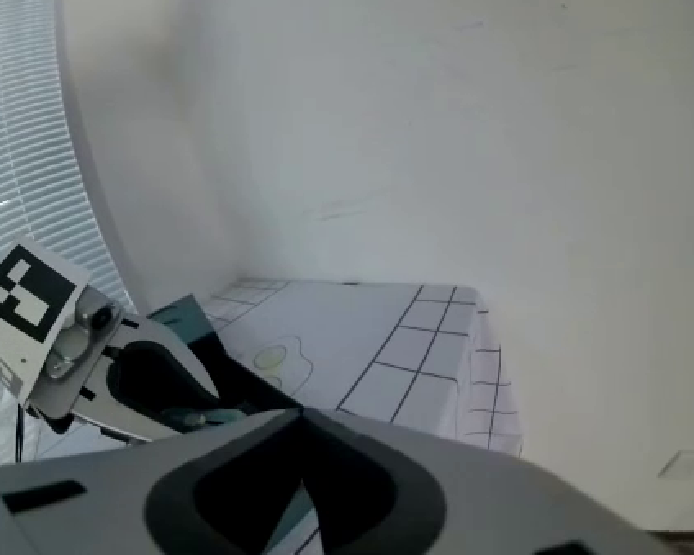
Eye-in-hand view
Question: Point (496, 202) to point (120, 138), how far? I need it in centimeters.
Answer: 75.2 cm

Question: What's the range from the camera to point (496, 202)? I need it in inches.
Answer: 11.2 in

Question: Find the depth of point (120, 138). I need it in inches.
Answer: 15.5 in

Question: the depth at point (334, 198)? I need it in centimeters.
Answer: 40.6 cm

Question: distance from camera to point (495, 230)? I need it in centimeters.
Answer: 29.7 cm

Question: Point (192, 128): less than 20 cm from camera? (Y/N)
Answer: N

